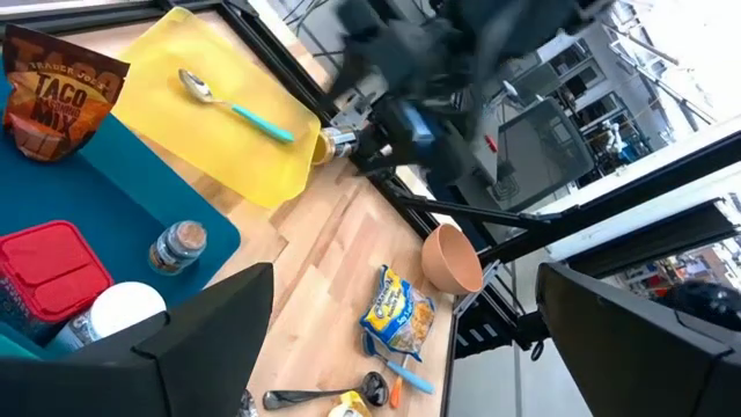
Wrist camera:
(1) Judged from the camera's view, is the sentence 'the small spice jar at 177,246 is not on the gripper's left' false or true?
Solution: false
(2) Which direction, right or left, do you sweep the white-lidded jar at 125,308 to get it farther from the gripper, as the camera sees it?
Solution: left
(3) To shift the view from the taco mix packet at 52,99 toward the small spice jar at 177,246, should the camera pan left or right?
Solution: right
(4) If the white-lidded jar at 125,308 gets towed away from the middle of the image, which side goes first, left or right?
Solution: left
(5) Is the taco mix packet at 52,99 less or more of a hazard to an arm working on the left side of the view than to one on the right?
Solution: more
